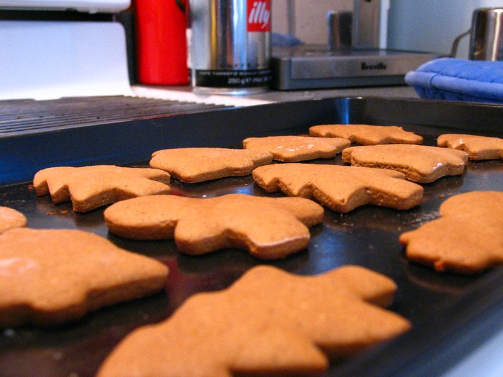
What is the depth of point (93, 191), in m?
0.33
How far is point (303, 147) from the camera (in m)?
0.42
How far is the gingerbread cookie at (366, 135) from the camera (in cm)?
45.7
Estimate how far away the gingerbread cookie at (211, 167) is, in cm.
37.8
